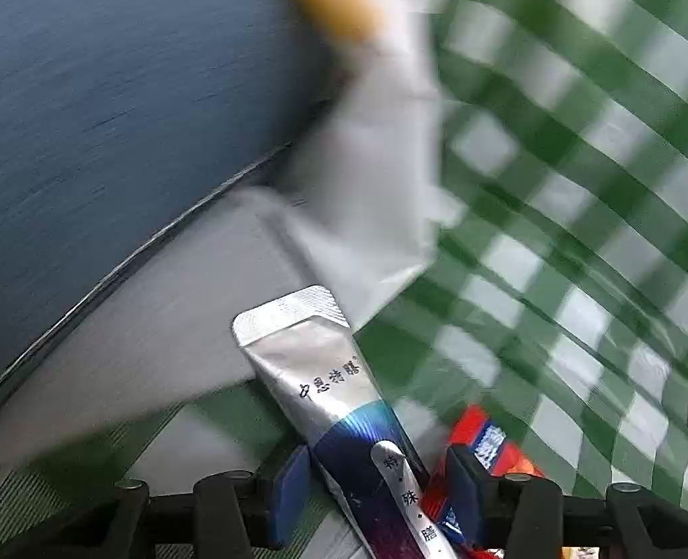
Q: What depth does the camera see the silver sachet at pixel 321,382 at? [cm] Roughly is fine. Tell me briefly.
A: The depth is 15 centimeters.
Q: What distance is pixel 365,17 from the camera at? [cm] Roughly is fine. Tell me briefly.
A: The depth is 15 centimeters.
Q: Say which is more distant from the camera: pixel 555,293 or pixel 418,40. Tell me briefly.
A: Probably pixel 555,293.
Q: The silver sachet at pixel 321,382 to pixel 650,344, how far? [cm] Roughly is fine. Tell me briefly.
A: Just about 26 centimeters.
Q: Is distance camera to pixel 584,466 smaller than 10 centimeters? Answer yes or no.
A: No
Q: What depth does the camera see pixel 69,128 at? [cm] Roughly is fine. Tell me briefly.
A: 10 centimeters, roughly.
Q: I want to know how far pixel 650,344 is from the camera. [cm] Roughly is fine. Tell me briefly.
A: It's about 29 centimeters away.
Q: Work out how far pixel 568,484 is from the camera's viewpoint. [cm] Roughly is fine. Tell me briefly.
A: Maybe 20 centimeters.
